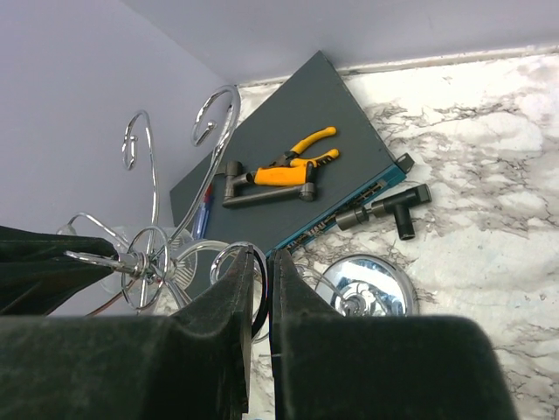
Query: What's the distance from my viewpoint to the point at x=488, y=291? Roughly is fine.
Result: 38cm
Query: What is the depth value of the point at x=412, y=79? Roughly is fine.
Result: 52cm
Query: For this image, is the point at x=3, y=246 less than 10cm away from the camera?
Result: no
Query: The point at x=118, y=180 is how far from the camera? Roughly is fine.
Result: 70cm
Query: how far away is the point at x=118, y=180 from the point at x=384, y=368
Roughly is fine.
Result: 76cm
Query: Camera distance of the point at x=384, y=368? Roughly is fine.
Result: 3cm
